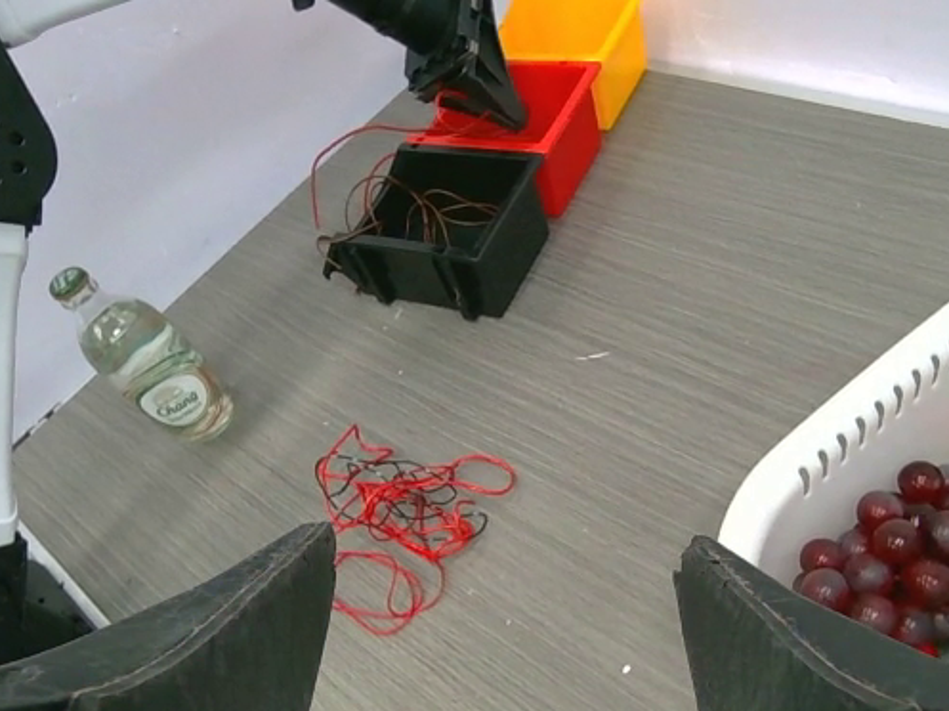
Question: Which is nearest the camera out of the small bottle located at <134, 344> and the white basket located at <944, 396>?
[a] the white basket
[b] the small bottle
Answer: a

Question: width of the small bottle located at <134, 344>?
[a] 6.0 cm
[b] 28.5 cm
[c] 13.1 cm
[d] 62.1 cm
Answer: a

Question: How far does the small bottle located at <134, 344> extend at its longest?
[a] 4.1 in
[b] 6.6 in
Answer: b

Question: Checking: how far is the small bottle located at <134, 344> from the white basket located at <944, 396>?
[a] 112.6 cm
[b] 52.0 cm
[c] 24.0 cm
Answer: b

